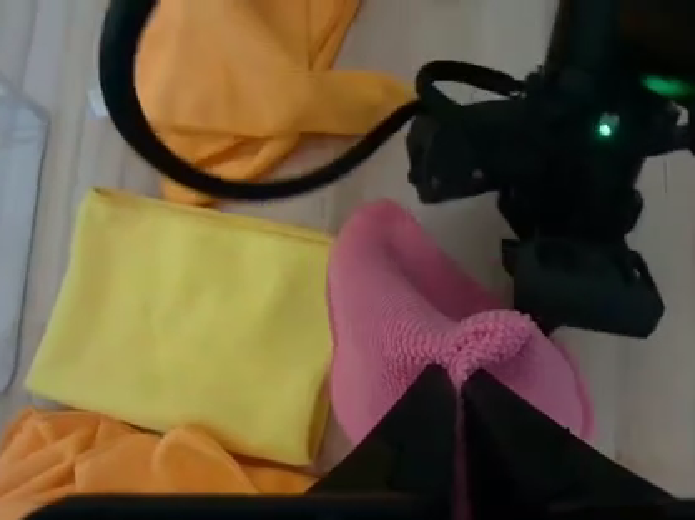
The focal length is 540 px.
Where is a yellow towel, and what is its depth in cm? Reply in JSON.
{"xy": [187, 339], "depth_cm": 33.6}
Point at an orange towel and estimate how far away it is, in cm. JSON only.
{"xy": [69, 454], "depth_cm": 32.4}
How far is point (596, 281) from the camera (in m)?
0.213
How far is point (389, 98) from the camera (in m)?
0.357
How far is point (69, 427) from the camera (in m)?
0.335
